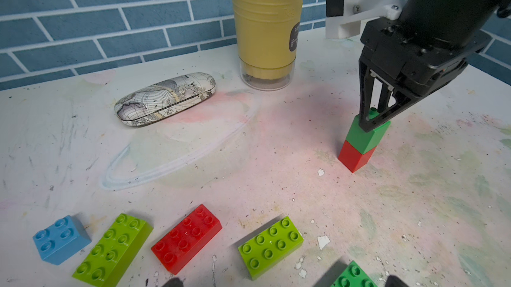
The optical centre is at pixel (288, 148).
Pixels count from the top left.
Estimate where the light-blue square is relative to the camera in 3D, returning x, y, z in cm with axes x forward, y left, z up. (20.8, 22.9, -7.2)
